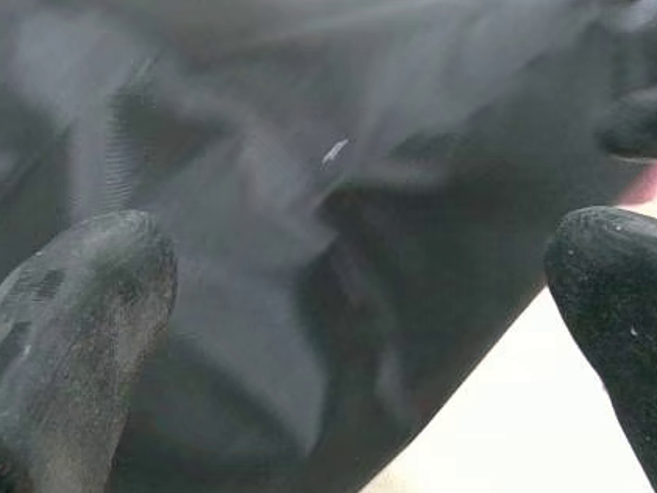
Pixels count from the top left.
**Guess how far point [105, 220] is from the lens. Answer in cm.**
8.9 cm from the camera.

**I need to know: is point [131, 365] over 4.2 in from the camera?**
No.

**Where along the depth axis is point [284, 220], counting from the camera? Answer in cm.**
About 20.6 cm.

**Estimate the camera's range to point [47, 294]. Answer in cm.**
Around 6.9 cm.

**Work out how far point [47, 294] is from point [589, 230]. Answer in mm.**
approx 73 mm

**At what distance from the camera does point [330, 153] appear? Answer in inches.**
8.7 in or so.

